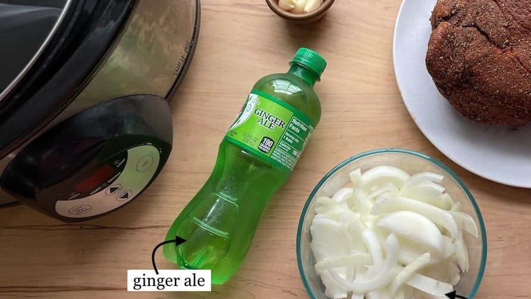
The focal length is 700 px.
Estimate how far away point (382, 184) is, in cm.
64.6
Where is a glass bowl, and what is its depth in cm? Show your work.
Location: (411, 168)
Endpoints: (298, 237), (485, 242)
Span in the image = √((485 - 298)² + (242 - 237)²) = 187 px
Actual span ≈ 17.2 cm
Depth = focal length × actual span / span in the image = 700 × 17.2 / 187 = 64.4 cm
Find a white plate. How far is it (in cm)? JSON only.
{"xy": [502, 143], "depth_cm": 67.2}
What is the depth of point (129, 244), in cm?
67.6
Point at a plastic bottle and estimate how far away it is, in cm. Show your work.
Location: (249, 170)
Endpoints: (193, 266), (315, 54)
Span in the image = √((315 - 193)² + (266 - 54)²) = 245 px
Actual span ≈ 23.0 cm
Depth = focal length × actual span / span in the image = 700 × 23.0 / 245 = 65.7 cm
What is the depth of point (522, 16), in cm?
61.1
